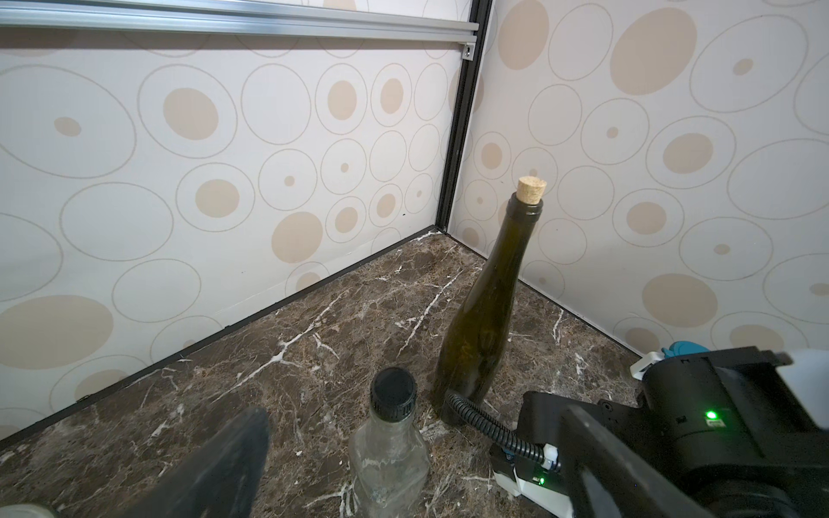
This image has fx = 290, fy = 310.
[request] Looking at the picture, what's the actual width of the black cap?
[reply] Best guess: 1.1 inches.
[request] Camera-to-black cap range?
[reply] That's 6.7 inches.
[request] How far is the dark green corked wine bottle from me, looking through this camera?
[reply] Maybe 12.3 inches.
